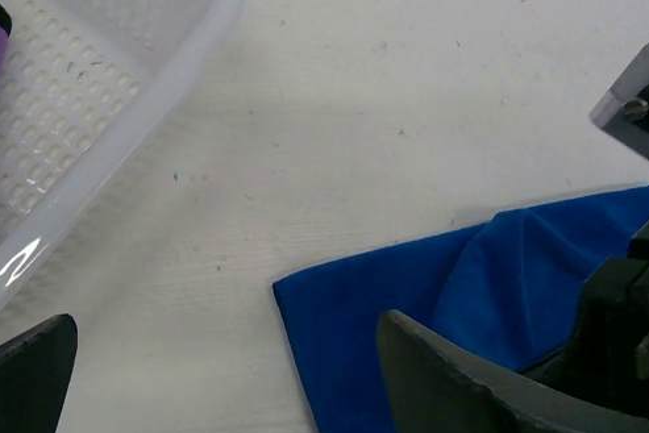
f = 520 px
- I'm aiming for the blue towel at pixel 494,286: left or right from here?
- Right
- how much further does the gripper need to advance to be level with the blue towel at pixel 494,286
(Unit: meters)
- Approx. 0.118 m
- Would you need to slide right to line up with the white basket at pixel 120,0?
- Nope
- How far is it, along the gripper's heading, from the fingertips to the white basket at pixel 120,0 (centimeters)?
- Approx. 22.1 cm
